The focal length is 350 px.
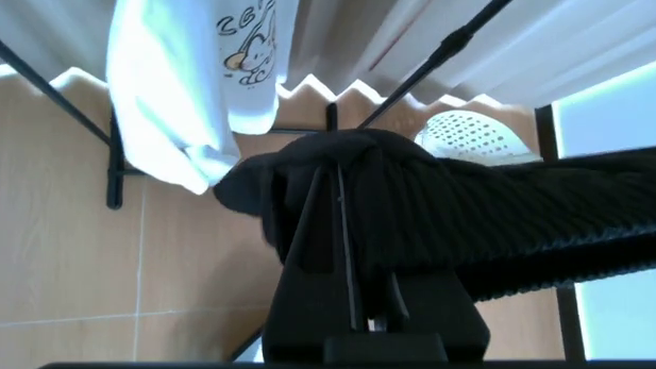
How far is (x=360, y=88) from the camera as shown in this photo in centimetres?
145.3

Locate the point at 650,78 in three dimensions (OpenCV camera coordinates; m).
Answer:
(1.126, -0.371, 1.213)

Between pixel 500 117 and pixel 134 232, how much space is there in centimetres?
159.5

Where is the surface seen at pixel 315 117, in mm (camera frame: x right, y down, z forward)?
(-52, -269, 1399)

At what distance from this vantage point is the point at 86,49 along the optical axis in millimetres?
1064

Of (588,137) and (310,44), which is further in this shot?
(588,137)

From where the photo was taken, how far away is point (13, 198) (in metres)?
1.10

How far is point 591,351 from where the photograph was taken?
141.1 cm

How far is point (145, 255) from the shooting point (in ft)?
3.81

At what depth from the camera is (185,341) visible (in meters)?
1.14

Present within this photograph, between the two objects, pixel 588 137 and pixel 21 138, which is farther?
pixel 588 137

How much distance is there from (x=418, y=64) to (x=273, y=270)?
2.881 feet

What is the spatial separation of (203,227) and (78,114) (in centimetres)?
53.9

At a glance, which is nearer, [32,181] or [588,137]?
[32,181]

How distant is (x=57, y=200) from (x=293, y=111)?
0.86 meters

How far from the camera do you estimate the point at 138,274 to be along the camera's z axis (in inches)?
45.09

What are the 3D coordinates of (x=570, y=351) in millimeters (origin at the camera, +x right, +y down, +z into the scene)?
(1028, 709, 1472)

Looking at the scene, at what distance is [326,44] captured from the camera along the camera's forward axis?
1.08 metres

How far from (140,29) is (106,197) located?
108.8 cm

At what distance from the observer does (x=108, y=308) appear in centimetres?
110.4

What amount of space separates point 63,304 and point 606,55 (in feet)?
6.28
